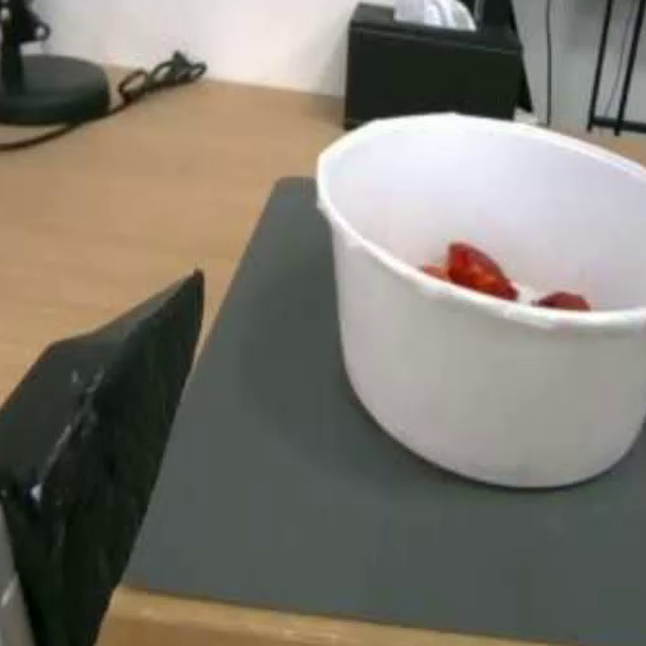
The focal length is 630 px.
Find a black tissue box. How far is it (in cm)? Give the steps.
Location: (404, 68)
Endpoints: (347, 65), (521, 65)
Apparent span = 521 - 347 = 174 px
Physical span: about 19.5 cm
Distance = focal length * physical span / apparent span = 630 * 19.5 / 174 = 70.6 cm
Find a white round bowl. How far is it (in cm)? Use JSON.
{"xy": [515, 395], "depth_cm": 28.7}
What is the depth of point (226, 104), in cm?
76.7
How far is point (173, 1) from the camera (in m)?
0.811
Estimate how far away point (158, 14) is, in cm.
81.7
